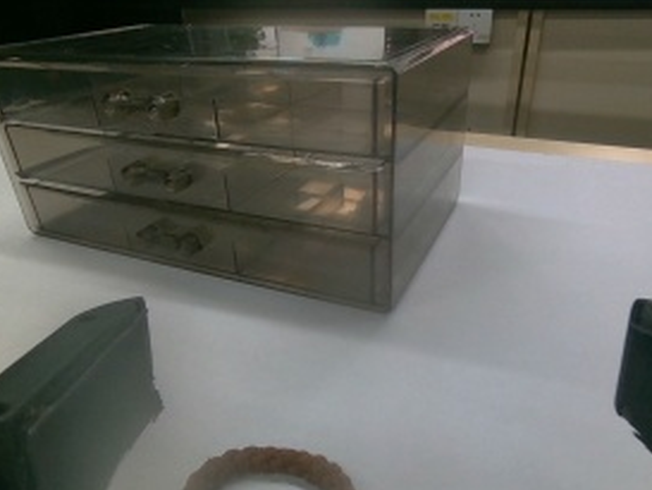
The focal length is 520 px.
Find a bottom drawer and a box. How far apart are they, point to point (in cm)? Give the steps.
Bottom drawer: pixel (323, 264), depth ≈ 23.1 cm
Box: pixel (237, 151), depth ≈ 22.2 cm
Offset across the image ≈ 6.0 cm
Depth offset = 23.1 - 22.2 = 0.9 cm
Total distance = √(offset across the image² + depth offset²) = √(6.0² + 0.9²) = 6.1 cm
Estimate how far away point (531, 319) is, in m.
0.222
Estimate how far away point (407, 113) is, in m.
0.198
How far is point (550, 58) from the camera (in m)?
1.264
